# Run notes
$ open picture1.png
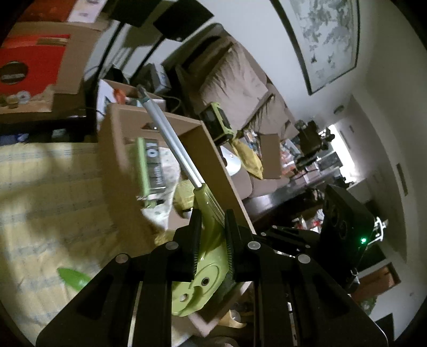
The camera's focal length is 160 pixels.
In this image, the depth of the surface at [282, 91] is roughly one thousand five hundred fifteen millimetres.
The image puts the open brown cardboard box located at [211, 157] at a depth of three hundred seventy-one millimetres.
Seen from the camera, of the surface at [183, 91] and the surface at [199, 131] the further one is the surface at [183, 91].
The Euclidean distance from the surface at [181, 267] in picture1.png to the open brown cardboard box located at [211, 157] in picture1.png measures three hundred seventeen millimetres.
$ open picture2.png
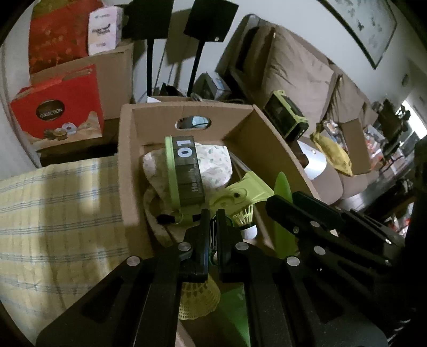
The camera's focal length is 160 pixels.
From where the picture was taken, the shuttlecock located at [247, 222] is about two hundred eighteen millimetres away.
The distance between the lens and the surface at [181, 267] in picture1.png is sixty-three millimetres.
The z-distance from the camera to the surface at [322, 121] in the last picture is seven hundred ninety-four millimetres.
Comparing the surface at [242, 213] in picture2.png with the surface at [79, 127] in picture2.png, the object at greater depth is the surface at [79, 127] in picture2.png.
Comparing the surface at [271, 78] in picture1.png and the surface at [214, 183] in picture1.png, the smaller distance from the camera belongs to the surface at [214, 183] in picture1.png.
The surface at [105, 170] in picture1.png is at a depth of two hundred twenty-one millimetres.
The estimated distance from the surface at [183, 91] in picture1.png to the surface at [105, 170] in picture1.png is five hundred ninety-nine millimetres.
